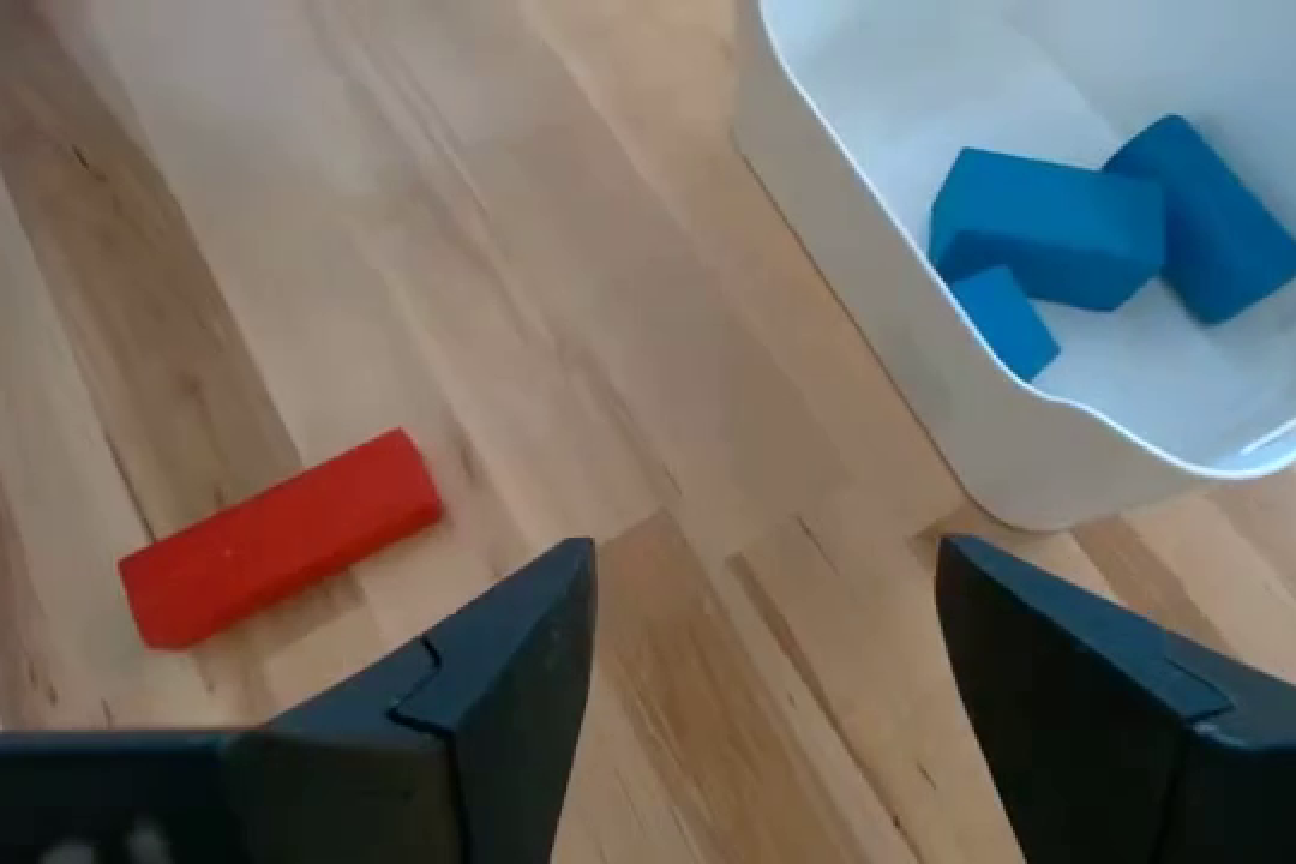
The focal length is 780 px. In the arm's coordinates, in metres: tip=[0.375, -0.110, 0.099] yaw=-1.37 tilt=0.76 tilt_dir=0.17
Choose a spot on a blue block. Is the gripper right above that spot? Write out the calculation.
Blue block: at (1232, 253)
Spot straight below the gripper: (728, 663)
Offset right in the image ≈ 0.158 m
Offset up in the image ≈ 0.122 m
Image right, in the arm's axes = (cos(yaw), sin(yaw)) = (cos(-1.37), sin(-1.37)) = (0.199, -0.980)
Image up, in the arm's axes = (-sin(yaw), cos(yaw)) = (0.980, 0.199)
Move = offset right × image right + offset up × image up = 0.158 × (0.199, -0.980) + 0.122 × (0.980, 0.199) = (0.151, -0.131) m
New position = tip + move = (0.375, -0.110) + (0.151, -0.131) = (0.526, -0.241) m
Distance to move = √(0.151² + (-0.131)²) = 0.200 m
Lined up (within 0.02 m)? 0.200 ≥ 0.02, so no
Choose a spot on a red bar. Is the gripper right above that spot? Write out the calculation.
Red bar: at (358, 502)
Spot straight below the gripper: (728, 663)
Offset right in the image ≈ -0.099 m
Offset up in the image ≈ 0.038 m
Image right, in the arm's axes = (cos(yaw), sin(yaw)) = (cos(-1.37), sin(-1.37)) = (0.199, -0.980)
Image up, in the arm's axes = (-sin(yaw), cos(yaw)) = (0.980, 0.199)
Move = offset right × image right + offset up × image up = -0.099 × (0.199, -0.980) + 0.038 × (0.980, 0.199) = (0.018, 0.105) m
New position = tip + move = (0.375, -0.110) + (0.018, 0.105) = (0.393, -0.005) m
Distance to move = √(0.018² + 0.105²) = 0.107 m
Lined up (within 0.02 m)? 0.107 ≥ 0.02, so no
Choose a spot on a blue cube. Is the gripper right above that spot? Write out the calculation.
Blue cube: at (992, 298)
Spot straight below the gripper: (728, 663)
Offset right in the image ≈ 0.075 m
Offset up in the image ≈ 0.098 m
Image right, in the arm's axes = (cos(yaw), sin(yaw)) = (cos(-1.37), sin(-1.37)) = (0.199, -0.980)
Image up, in the arm's axes = (-sin(yaw), cos(yaw)) = (0.980, 0.199)
Move = offset right × image right + offset up × image up = 0.075 × (0.199, -0.980) + 0.098 × (0.980, 0.199) = (0.111, -0.054) m
New position = tip + move = (0.375, -0.110) + (0.111, -0.054) = (0.486, -0.164) m
Distance to move = √(0.111² + (-0.054)²) = 0.123 m
Lined up (within 0.02 m)? 0.123 ≥ 0.02, so no
